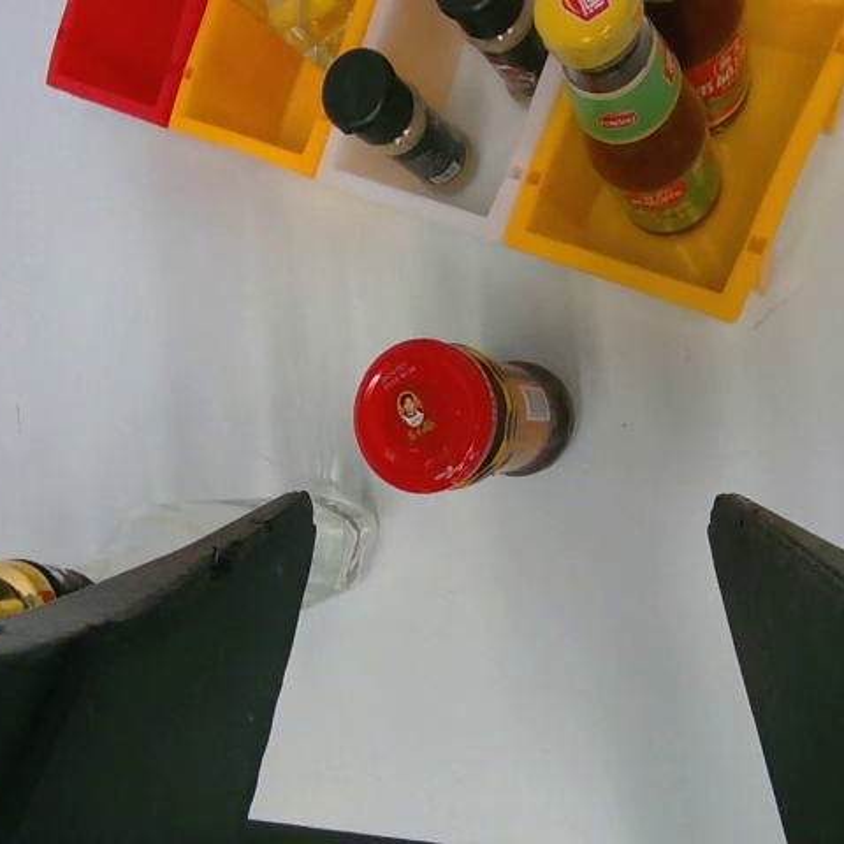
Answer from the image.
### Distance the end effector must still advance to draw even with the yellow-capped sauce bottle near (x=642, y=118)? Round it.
about 17 cm

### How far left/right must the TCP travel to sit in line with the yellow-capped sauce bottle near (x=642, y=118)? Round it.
right 5 cm

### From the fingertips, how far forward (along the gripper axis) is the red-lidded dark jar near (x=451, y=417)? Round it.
about 10 cm

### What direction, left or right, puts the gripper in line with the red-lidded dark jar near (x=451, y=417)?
left

